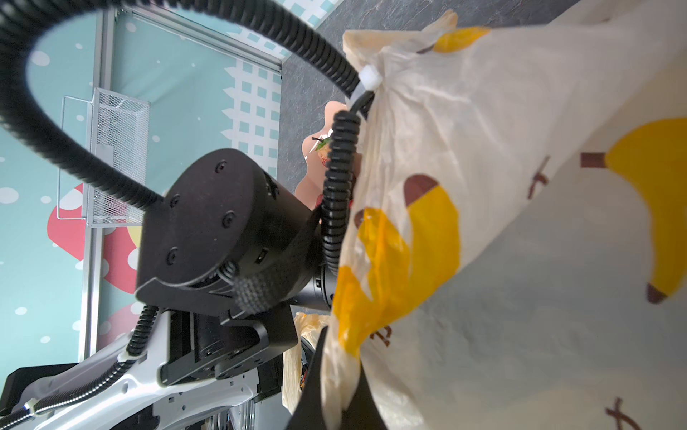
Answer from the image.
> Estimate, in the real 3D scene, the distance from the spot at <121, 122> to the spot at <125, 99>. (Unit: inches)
1.9 inches
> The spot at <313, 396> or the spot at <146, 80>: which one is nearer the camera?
The spot at <313, 396>
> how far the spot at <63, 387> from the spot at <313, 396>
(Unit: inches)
11.3 inches
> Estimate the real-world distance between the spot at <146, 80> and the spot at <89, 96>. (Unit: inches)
4.9 inches
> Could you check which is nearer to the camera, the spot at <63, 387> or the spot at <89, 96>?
The spot at <63, 387>
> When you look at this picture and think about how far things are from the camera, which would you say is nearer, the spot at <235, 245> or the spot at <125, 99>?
The spot at <235, 245>
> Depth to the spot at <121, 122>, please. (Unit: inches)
20.8 inches
